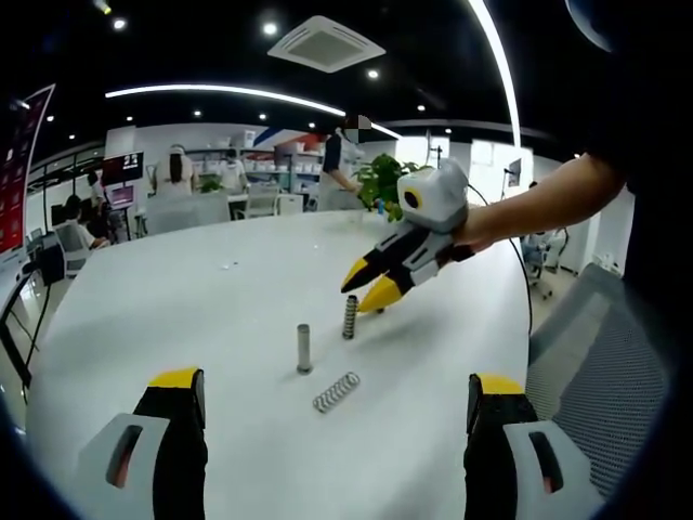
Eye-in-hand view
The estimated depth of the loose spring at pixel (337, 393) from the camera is 19.6 cm.
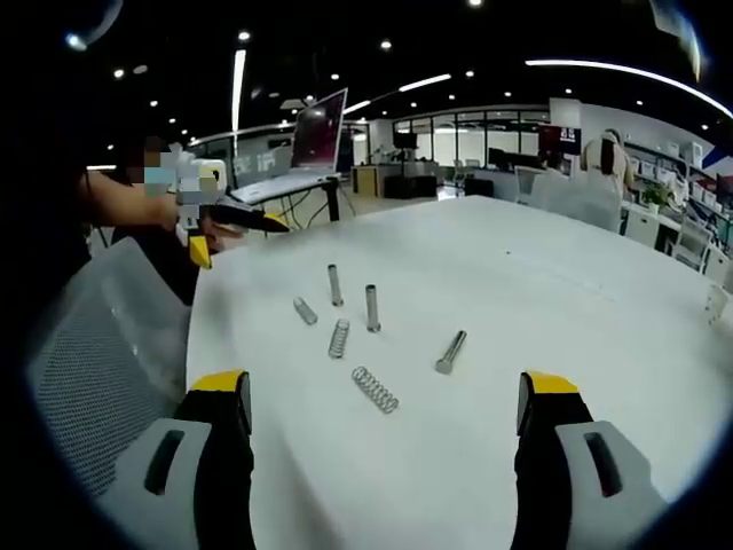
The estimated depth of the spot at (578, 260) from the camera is 41.2 cm.
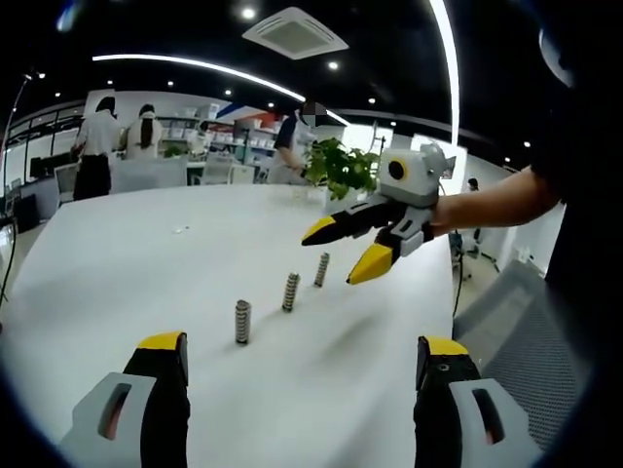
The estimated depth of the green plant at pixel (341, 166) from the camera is 83.3 cm.
